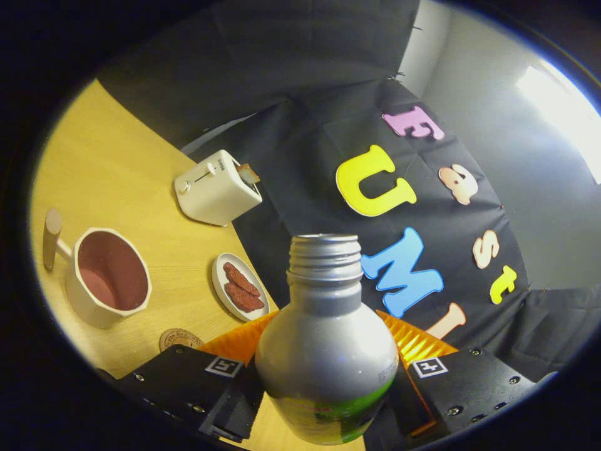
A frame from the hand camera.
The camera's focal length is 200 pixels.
camera depth of the silver bottle	66 mm.
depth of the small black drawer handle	Not in frame.
Distance (pixel x=241, y=344, pixel x=280, y=123)	1032 mm.
white toaster pixel	x=216, y=188
the small white plate range from camera	445 mm.
